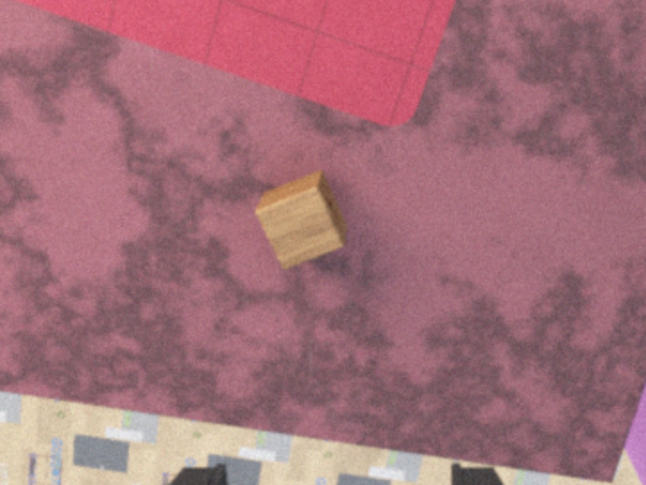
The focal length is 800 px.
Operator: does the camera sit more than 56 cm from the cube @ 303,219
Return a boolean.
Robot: False
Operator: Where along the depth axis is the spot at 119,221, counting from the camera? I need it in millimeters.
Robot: Estimated at 339 mm.
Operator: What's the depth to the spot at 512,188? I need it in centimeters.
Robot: Roughly 32.2 cm from the viewpoint.
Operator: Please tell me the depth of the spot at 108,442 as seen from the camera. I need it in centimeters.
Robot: The depth is 151.3 cm.
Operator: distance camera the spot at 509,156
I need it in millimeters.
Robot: Roughly 318 mm from the viewpoint.
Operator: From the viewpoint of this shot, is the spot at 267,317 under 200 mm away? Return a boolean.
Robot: False
